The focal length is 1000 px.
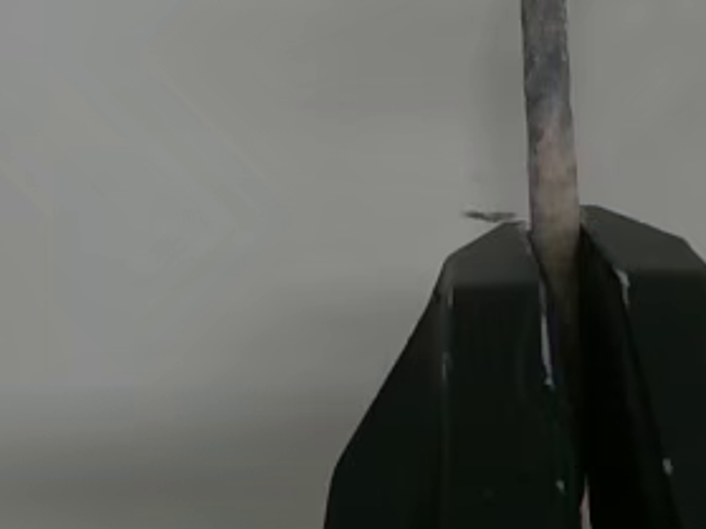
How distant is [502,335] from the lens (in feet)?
0.231

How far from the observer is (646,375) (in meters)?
0.068

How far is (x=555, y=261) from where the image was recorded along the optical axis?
0.088 meters

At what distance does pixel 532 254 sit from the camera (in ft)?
0.272

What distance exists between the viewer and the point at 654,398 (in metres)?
0.066

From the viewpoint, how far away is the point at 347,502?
2.68 inches

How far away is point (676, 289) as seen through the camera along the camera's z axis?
0.074m
